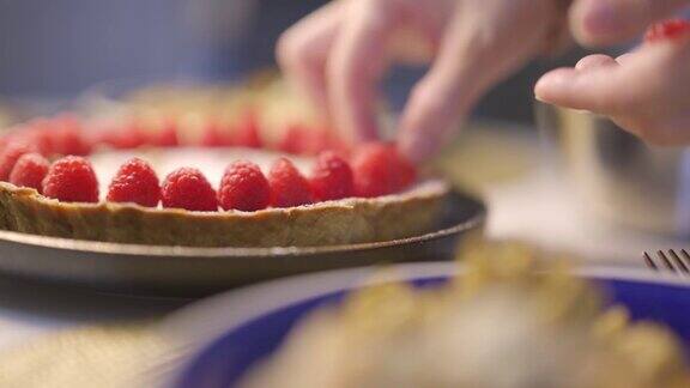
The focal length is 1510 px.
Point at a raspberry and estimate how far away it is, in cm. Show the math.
Pixel: (380, 170)
Opposite edges: (352, 167), (415, 174)
Span in pixels = √((415 - 352)² + (174 - 167)²) = 63 px
Real span ≈ 2.3 cm
Distance from the camera = focal length · real span / span in pixels = 1510 · 2.3 / 63 = 55.1 cm
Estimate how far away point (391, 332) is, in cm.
33.8
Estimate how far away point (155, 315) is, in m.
0.448
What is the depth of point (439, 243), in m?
0.481
